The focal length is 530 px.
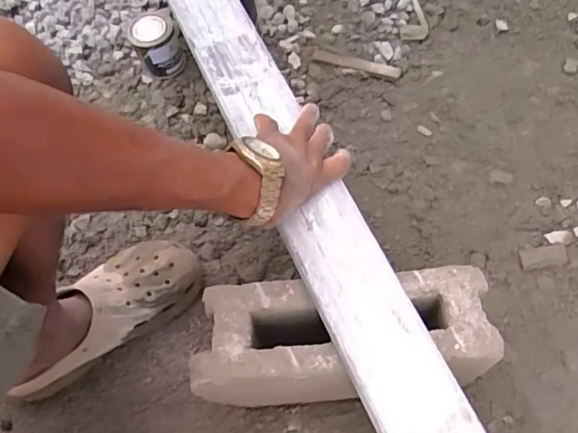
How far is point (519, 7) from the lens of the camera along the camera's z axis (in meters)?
0.927

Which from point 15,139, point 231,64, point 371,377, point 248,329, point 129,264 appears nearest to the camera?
point 15,139

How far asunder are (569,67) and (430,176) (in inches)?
12.08

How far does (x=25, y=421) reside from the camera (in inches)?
26.41

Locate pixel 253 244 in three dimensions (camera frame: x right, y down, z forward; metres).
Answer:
(-0.052, 0.041, 0.776)

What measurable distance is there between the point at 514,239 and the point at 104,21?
0.809m

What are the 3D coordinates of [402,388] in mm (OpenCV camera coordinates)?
(96, 146, 444)

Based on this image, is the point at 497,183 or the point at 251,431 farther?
the point at 497,183

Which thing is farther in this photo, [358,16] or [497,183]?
[358,16]

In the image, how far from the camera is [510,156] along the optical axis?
811mm

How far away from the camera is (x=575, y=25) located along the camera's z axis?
88.0 centimetres

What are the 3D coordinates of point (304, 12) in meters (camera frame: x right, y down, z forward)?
(0.027, -0.364, 0.950)

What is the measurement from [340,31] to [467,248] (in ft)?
1.463

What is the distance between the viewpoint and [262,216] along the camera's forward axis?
17.77 inches

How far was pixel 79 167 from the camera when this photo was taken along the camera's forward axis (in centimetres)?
32.5

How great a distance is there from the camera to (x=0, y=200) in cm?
31.8

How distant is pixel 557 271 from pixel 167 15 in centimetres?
75.9

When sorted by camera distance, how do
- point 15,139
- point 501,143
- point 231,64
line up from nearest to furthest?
point 15,139 → point 231,64 → point 501,143

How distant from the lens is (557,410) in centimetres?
61.9

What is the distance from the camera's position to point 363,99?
87.9 cm

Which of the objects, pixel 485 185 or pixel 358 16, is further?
pixel 358 16

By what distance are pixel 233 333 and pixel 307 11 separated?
25.63 inches

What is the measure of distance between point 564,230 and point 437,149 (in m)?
0.220
